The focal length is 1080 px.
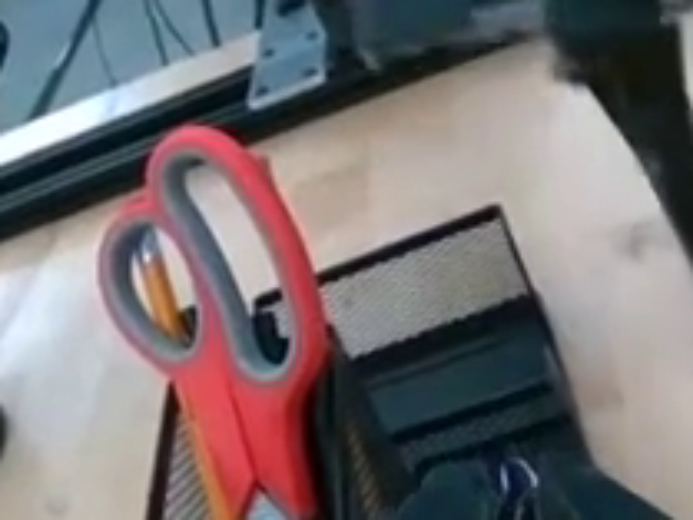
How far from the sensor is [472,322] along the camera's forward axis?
0.390 m

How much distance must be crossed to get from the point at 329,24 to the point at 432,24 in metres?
0.373

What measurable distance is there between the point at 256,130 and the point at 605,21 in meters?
0.398

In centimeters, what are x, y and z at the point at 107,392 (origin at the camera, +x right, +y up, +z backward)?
(-11.0, -6.2, -50.4)

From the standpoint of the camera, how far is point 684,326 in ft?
1.245

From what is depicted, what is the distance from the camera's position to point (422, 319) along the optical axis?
1.302 ft

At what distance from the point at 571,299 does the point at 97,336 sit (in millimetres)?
253

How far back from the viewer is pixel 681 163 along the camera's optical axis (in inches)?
11.00

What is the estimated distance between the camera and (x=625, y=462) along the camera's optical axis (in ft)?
1.125

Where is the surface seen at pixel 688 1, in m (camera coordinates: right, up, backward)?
(0.086, 0.065, -0.269)

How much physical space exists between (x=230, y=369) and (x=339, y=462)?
0.120ft

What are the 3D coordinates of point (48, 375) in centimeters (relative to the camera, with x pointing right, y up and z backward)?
(-14.7, -5.8, -53.8)

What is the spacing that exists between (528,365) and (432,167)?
0.621 ft

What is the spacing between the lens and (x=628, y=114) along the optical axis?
278 mm

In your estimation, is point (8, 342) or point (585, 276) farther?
point (8, 342)

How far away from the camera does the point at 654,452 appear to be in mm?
341

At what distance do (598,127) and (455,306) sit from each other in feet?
0.522

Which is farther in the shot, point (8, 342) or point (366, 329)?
point (8, 342)

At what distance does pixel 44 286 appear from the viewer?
0.619 meters

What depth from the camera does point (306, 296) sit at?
27.1 centimetres
